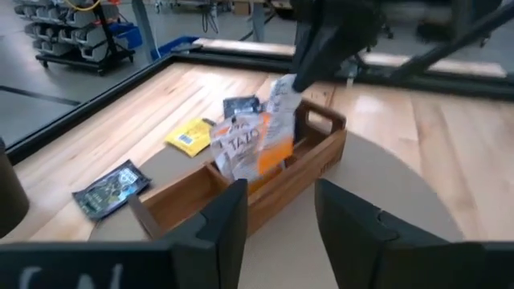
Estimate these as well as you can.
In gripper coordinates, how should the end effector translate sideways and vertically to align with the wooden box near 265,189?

left: 0.5 cm / down: 6.6 cm

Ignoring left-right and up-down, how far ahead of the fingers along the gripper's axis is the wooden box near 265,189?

~12.2 cm

